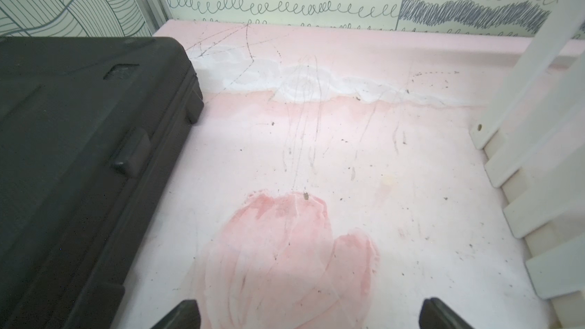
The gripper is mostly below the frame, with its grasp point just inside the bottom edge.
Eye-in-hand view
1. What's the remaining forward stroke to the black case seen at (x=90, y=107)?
8.7 cm.
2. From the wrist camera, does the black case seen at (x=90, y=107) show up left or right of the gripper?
Left.
